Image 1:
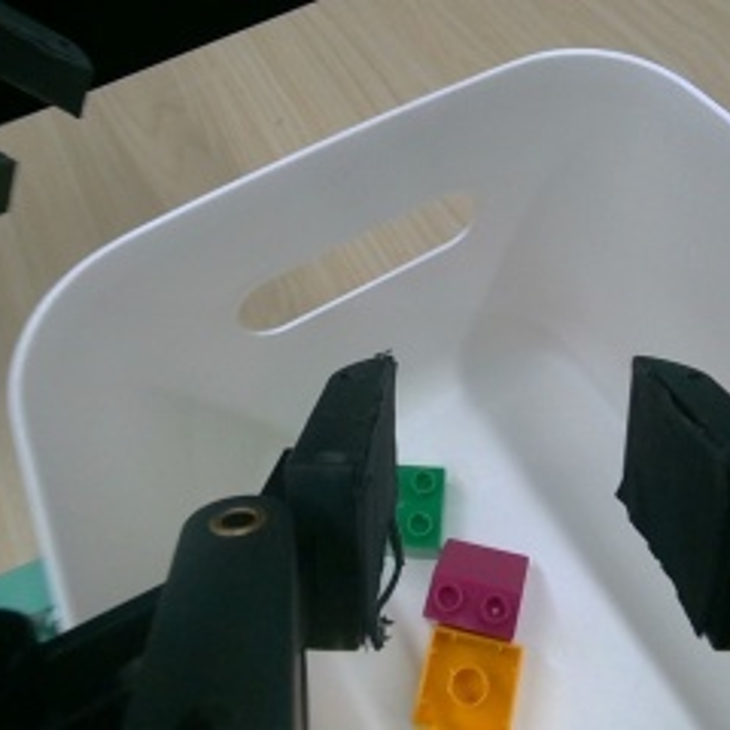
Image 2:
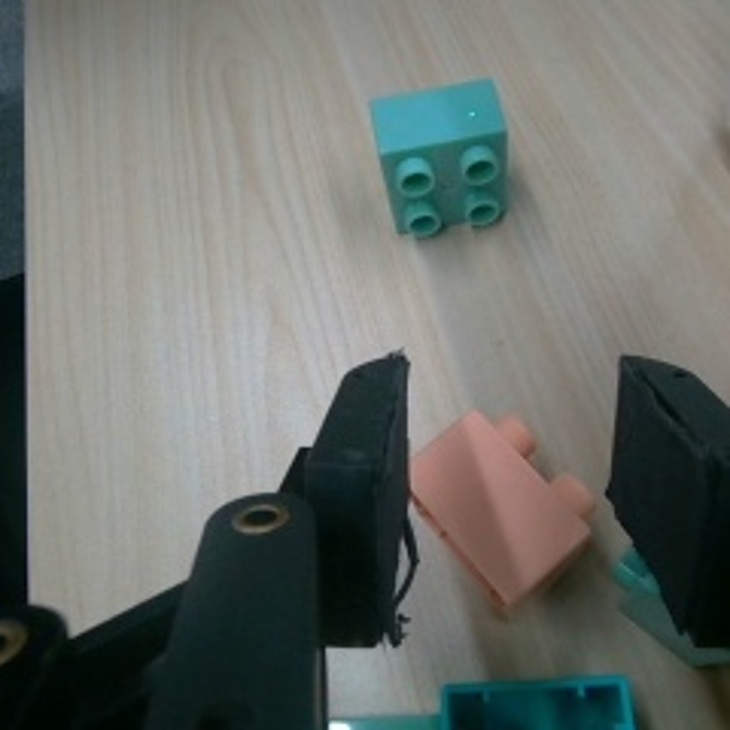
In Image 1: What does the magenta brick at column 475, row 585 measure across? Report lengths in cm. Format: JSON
{"result_cm": 3.1}
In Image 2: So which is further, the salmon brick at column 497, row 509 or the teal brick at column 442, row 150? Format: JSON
{"result": "teal brick"}
